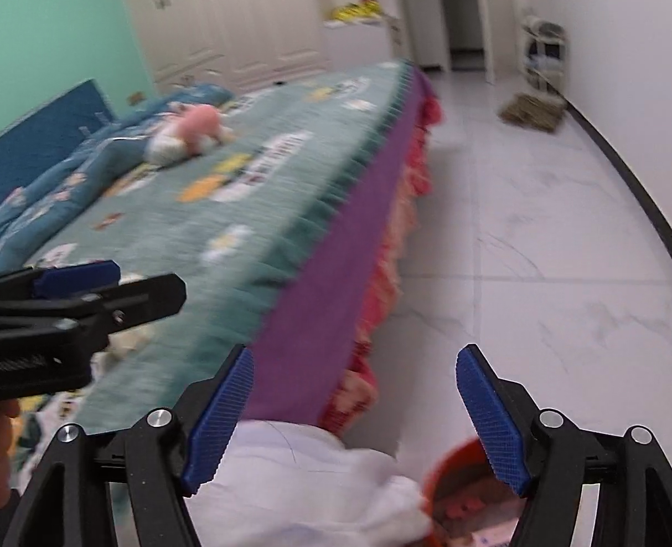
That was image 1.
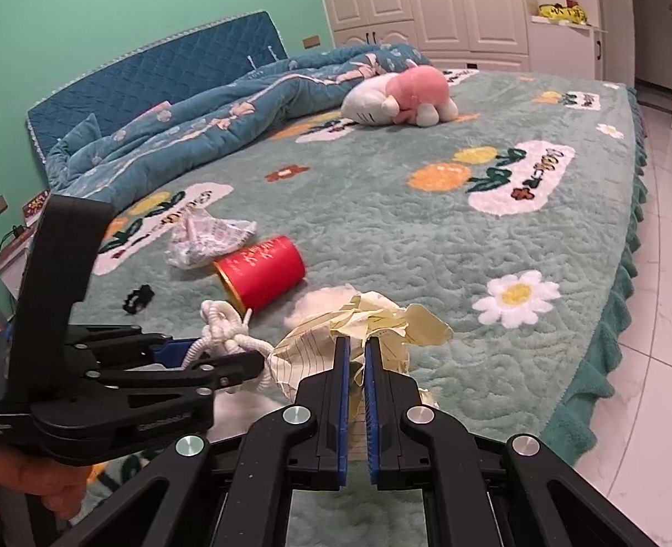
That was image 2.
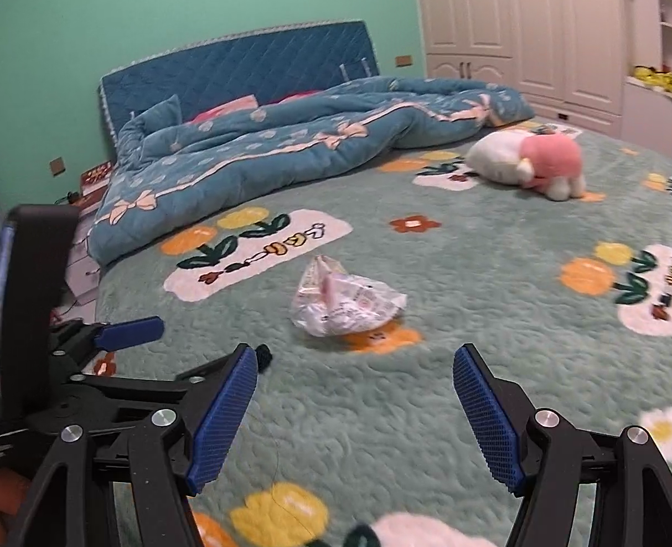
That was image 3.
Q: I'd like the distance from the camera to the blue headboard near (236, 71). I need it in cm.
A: 165.0
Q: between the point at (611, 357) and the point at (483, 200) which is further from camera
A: point at (483, 200)
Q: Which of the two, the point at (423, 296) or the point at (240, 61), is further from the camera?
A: point at (240, 61)
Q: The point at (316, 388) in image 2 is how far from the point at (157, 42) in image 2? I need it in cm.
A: 226.5
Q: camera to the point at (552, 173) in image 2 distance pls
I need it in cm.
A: 39.7
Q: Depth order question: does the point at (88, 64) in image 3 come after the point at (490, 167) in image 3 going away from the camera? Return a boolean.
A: True
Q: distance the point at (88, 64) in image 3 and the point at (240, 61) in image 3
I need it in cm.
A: 90.7
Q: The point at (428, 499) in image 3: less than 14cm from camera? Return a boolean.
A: False
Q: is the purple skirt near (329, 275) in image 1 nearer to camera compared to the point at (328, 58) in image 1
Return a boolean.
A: True
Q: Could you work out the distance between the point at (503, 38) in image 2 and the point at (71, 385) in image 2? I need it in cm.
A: 231.4
